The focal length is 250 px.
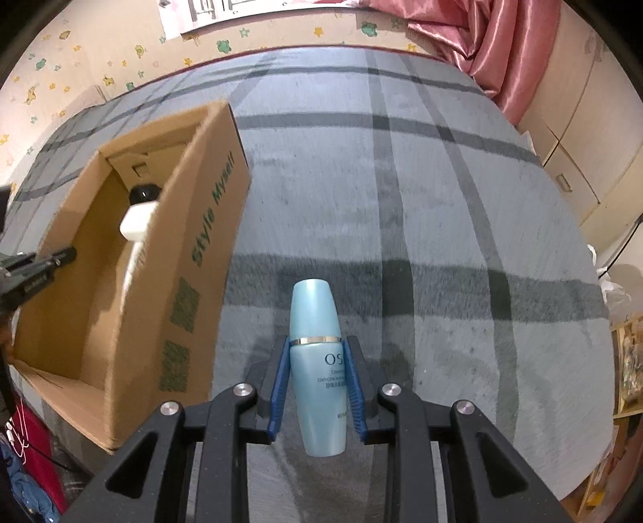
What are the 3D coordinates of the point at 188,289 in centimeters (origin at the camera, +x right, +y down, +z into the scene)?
(-9.2, 0.7, 15.9)

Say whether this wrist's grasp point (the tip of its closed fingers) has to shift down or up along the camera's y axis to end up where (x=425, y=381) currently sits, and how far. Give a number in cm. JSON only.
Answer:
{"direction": "down", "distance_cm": 4.6}

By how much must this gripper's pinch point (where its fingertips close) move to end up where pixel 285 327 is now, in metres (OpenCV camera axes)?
(-0.028, 0.004, 0.074)

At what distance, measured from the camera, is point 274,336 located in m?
0.201

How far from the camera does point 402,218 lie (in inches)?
9.78

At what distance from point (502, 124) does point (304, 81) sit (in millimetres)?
465

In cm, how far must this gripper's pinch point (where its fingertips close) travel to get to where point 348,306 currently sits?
8.5

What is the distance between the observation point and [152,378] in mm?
112

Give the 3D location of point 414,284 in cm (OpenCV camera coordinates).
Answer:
(8.7, 0.5, 21.2)

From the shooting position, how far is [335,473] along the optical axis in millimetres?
146

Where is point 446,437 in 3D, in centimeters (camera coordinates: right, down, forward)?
(4.3, 5.3, 6.2)

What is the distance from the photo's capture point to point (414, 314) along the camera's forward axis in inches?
7.86

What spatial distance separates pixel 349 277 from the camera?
0.221m

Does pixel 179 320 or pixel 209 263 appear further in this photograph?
pixel 209 263

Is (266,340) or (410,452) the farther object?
(266,340)

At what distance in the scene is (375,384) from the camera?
0.269ft

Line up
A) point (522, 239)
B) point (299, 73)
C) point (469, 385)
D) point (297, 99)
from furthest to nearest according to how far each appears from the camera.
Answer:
point (299, 73) > point (297, 99) > point (522, 239) > point (469, 385)

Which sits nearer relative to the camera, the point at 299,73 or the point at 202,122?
the point at 202,122

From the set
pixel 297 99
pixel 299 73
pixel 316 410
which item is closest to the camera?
pixel 316 410

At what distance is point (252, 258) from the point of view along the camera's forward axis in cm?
23.5

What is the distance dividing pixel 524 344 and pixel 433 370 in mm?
111

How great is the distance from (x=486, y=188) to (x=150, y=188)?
45.6cm

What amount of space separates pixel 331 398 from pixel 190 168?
0.568 feet

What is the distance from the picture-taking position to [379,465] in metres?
0.146

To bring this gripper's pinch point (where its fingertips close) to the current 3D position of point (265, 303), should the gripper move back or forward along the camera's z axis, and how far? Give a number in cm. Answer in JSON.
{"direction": "forward", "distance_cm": 8.4}

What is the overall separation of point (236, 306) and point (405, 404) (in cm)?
17.7

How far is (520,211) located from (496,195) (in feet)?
0.141
